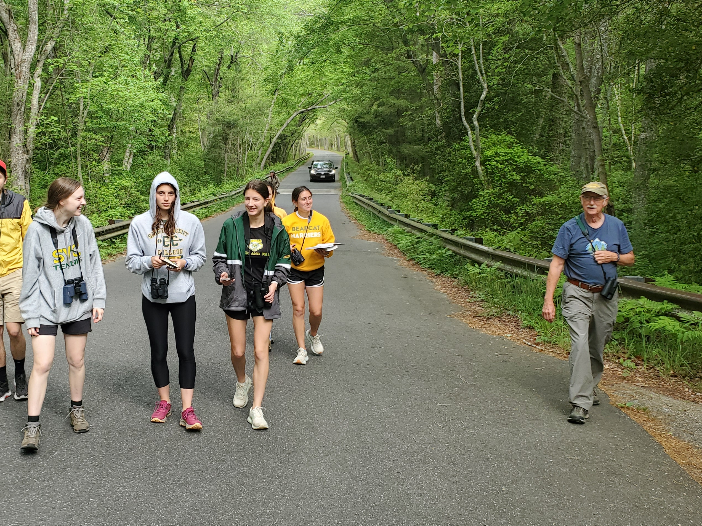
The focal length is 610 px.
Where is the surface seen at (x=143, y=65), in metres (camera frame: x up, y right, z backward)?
(9.82, -10.26, -28.97)

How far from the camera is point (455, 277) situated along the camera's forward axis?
39.7ft

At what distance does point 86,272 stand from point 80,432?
3.80 feet

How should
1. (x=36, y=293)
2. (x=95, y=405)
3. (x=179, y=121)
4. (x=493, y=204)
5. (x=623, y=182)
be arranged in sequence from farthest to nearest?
(x=179, y=121) → (x=623, y=182) → (x=493, y=204) → (x=95, y=405) → (x=36, y=293)

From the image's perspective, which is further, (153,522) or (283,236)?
(283,236)

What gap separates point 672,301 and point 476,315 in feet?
8.88

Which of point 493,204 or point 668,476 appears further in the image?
point 493,204

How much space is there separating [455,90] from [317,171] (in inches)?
1253

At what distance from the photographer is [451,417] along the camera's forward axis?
16.0ft

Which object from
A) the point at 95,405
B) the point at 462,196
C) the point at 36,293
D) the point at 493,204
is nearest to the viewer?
the point at 36,293

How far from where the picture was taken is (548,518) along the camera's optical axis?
3.40 metres

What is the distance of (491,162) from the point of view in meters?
15.4

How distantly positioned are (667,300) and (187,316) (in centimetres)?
510

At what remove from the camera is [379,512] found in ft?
11.0

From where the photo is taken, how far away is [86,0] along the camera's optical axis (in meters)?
17.2

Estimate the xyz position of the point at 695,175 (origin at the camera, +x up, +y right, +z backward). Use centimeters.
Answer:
(129, 499, -968)

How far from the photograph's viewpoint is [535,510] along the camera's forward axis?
3.47 meters

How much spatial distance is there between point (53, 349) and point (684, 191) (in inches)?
363

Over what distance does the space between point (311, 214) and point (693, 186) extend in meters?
6.06

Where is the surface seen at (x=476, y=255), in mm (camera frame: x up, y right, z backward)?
(129, 2254, -11489)

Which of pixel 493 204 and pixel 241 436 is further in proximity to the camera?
pixel 493 204

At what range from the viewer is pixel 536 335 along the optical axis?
25.6 feet

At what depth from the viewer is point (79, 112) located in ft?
67.0
